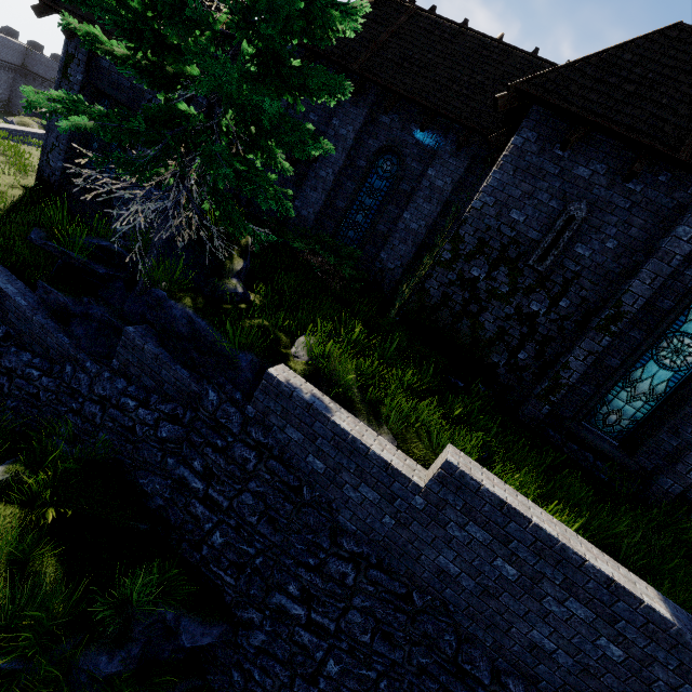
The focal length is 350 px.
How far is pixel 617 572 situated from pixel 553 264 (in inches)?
239

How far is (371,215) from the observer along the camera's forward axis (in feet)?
40.1

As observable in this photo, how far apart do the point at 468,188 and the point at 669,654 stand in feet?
36.4

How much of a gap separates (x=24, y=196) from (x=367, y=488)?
51.0 feet

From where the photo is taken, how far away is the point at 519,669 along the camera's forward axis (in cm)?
494

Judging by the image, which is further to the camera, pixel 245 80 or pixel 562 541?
pixel 245 80

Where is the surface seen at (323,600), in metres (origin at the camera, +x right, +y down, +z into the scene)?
(-0.37, 4.20, 5.70)

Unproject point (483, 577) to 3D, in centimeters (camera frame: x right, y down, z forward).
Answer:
(196, 330, 492)

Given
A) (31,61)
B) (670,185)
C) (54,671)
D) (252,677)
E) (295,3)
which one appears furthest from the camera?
(31,61)

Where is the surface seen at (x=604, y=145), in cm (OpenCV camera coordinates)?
(547, -424, 731)

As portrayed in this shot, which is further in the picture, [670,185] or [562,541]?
[670,185]

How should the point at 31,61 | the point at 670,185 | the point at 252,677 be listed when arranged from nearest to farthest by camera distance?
the point at 252,677 < the point at 670,185 < the point at 31,61

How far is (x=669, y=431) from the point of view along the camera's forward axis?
7.51m

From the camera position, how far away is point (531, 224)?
315 inches

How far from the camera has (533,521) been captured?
4566mm

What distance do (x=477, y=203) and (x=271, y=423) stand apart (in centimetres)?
692

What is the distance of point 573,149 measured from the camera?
24.6 feet

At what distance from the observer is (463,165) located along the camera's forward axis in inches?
425

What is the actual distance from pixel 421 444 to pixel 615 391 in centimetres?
532

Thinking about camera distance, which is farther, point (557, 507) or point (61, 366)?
point (61, 366)

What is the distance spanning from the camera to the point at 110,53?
559 centimetres

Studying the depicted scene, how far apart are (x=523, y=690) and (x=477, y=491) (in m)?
2.97

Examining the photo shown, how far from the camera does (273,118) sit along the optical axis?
5.22 m
